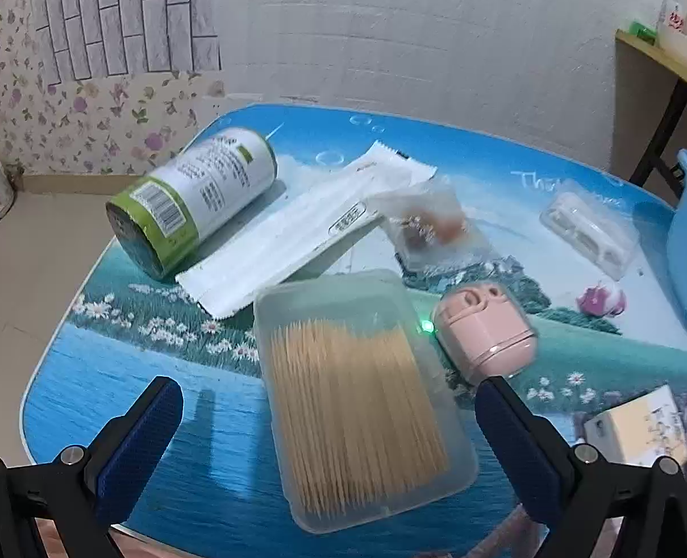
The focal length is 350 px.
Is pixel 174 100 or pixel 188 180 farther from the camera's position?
pixel 174 100

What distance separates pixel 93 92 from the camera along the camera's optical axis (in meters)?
0.73

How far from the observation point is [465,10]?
523 millimetres

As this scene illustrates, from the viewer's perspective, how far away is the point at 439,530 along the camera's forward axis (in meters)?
0.10

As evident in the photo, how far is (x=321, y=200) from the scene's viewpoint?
0.20 meters

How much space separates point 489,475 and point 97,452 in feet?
0.45

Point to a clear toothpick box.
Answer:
[363, 399]

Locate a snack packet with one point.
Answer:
(429,228)

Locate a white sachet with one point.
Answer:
[295, 228]

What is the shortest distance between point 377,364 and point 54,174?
4.920 feet

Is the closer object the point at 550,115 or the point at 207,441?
the point at 207,441

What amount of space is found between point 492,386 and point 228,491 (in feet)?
0.33

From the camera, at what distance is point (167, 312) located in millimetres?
157

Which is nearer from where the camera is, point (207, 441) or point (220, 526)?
point (220, 526)

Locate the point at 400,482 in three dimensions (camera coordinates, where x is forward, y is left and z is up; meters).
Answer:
(0.115, -0.022, -0.076)

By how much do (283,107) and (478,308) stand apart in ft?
0.93

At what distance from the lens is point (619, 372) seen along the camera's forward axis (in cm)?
15.0

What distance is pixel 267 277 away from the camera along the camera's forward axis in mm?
155

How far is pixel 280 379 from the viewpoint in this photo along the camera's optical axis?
0.455ft

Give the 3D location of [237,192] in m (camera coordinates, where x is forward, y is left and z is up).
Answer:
(0.177, 0.056, 0.046)

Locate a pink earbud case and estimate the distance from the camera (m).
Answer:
(486, 333), 0.132 m
